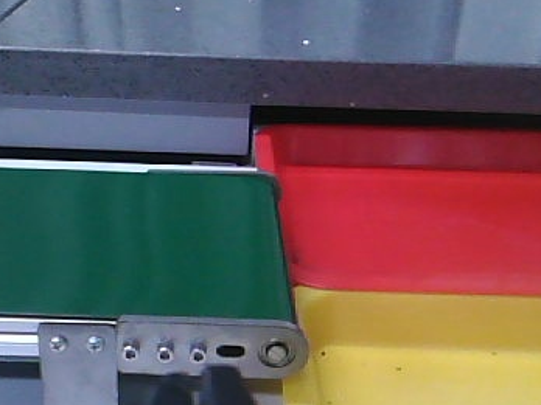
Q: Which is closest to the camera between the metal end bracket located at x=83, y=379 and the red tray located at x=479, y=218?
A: metal end bracket
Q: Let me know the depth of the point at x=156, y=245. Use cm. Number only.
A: 37
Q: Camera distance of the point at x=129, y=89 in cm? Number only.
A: 60
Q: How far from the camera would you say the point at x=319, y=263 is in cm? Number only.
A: 50
